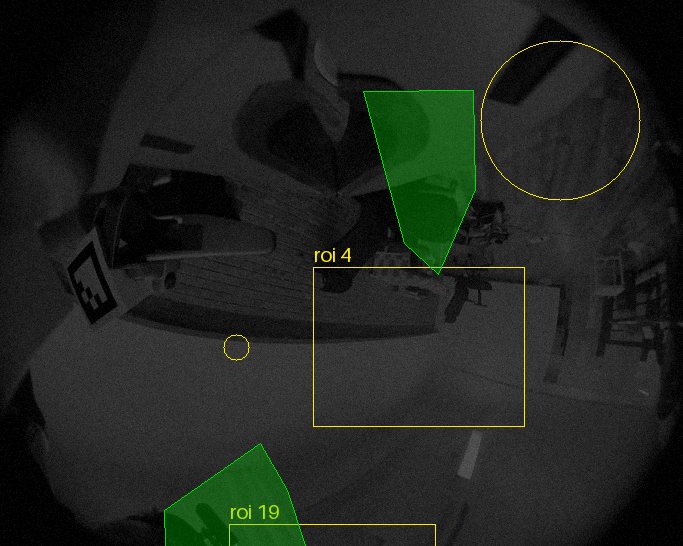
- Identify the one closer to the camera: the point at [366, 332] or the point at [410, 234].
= point at [410, 234]
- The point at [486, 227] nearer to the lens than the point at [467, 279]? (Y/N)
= Y.
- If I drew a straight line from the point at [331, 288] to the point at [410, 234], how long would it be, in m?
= 0.71
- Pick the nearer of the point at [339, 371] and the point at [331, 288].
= point at [331, 288]
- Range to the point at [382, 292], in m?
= 1.90
